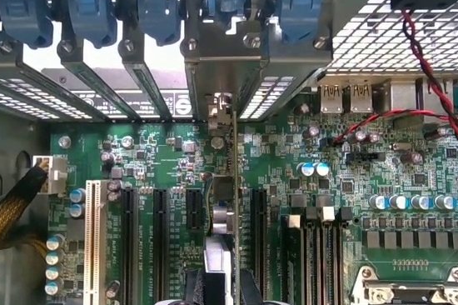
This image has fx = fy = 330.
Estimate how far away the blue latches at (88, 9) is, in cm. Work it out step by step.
Physical size ≈ 1.2 cm
Edge pixels: (70, 13), (111, 5)
Apparent size = √((111 − 70)² + (13 − 5)²) = 42 px
Depth = focal length × physical size ÷ apparent size = 330 × 1.2 ÷ 42 = 9.4 cm
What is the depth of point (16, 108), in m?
0.172
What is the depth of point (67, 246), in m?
0.210
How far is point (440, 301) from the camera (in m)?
0.200
